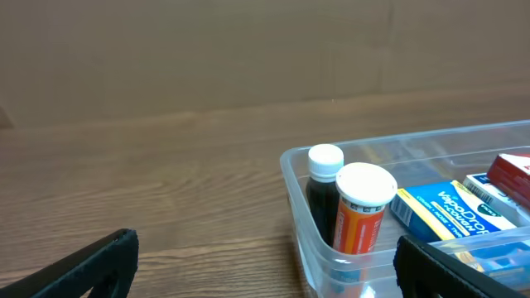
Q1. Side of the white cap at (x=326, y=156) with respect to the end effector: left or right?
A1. Right.

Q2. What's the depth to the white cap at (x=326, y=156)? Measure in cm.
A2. 22.1 centimetres.

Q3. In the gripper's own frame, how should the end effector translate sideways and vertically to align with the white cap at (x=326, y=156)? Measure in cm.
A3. 5.0 centimetres right, 3.0 centimetres down.

